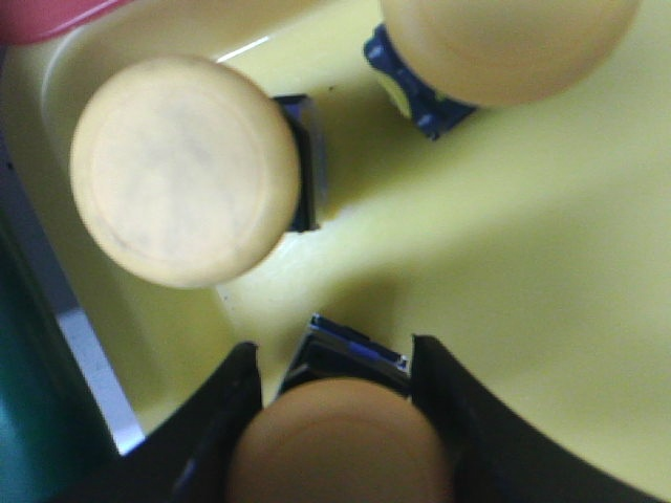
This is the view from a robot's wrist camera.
[request] Distance of pixel (481,99) relative to the yellow tray at (544,271) (inches)?
[reply] 3.7 in
[request] Distance of pixel (297,474) relative to the pale cap at (185,168) (inches)?
[reply] 2.0 in
[request] Distance of pixel (342,22) relative to pixel (199,253) (inches)?
[reply] 3.8 in
[request] Distance of pixel (543,398) relative to pixel (606,135) (inches)?
[reply] 3.2 in
[request] Give me the range from the camera to the pale cap at (185,168). (in inches)
[reply] 3.3 in
[request] Looking at this photo, what's the depth of the yellow tray at (544,271) (inches)?
[reply] 6.2 in
